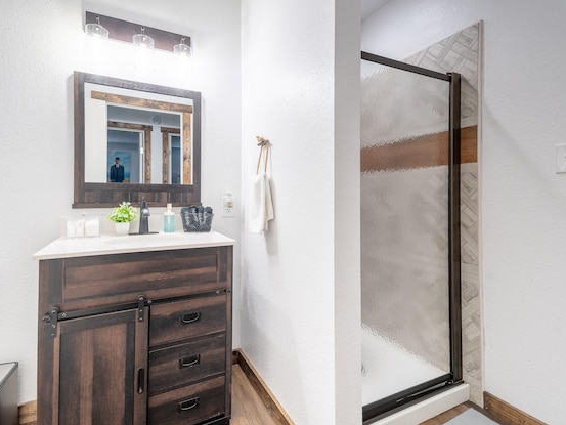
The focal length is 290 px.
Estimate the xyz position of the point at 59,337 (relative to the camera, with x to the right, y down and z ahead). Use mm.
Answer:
(-851, 475, 1081)

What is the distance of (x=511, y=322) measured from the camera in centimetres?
147

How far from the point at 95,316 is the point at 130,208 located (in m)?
0.65

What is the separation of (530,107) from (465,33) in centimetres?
58

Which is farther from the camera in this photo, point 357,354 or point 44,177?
point 44,177

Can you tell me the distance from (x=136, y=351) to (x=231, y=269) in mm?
518

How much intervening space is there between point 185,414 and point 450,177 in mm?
1802

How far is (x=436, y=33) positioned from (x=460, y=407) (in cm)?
212

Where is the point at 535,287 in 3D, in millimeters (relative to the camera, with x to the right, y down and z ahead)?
(1156, 342, 1376)

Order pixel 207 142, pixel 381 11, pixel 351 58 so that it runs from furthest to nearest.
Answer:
pixel 381 11
pixel 207 142
pixel 351 58

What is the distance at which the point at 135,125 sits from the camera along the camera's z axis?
1664mm

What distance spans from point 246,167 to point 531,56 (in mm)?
1538

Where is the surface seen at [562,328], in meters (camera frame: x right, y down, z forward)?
(1.19, 0.49, 1.29)

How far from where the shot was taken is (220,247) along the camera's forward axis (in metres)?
1.38

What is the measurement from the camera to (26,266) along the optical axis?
1.44 metres

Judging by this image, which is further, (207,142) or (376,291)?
(207,142)

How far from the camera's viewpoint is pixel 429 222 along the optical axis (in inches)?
63.6

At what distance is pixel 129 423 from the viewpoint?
1198 mm

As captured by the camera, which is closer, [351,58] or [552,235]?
[351,58]

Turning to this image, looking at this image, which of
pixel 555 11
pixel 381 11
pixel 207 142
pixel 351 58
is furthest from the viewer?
pixel 381 11

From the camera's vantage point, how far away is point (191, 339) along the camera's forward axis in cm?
132

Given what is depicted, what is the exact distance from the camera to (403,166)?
60.2 inches

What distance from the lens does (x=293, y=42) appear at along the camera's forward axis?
4.37 ft
